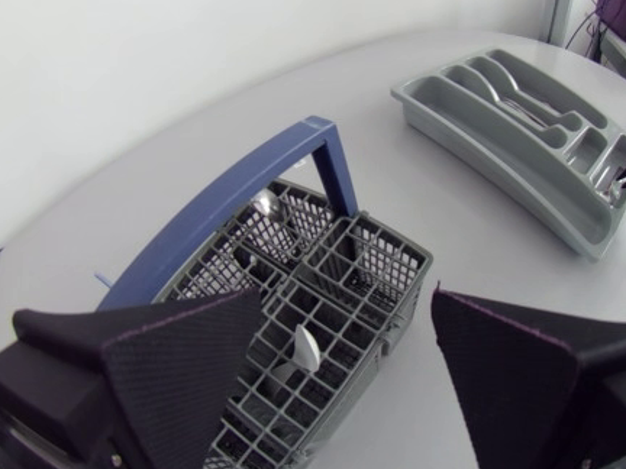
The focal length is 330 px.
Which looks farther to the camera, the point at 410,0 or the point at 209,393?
the point at 410,0

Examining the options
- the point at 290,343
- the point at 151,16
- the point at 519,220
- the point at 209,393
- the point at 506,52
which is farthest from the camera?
the point at 506,52

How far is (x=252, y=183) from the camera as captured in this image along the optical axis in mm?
138

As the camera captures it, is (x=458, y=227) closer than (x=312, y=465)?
No

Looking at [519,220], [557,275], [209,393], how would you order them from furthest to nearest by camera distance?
[519,220], [557,275], [209,393]

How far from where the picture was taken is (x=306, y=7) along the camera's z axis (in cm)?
53.9

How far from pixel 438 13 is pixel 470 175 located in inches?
23.07

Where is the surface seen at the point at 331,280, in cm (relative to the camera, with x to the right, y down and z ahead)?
(1.1, 2.9, 20.9)

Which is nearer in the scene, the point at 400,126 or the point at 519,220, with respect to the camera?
the point at 519,220

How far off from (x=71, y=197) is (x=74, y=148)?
0.096 m

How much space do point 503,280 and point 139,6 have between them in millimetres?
660

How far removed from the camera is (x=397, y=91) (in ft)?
1.371

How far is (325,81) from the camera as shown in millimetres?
568

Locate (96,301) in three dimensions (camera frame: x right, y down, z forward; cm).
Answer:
(-30.4, 9.8, 38.0)

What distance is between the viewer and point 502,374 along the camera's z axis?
58 millimetres

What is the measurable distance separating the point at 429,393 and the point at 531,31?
1.296m

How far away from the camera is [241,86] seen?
60.7cm

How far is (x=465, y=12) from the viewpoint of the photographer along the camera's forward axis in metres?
0.695

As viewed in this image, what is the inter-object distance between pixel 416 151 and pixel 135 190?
447 millimetres

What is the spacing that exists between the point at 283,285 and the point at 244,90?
51.9 cm

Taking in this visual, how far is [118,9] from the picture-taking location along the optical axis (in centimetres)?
37.6

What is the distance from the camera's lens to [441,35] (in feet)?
2.091

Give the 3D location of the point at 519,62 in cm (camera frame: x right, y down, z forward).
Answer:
(36.6, -30.8, 44.7)
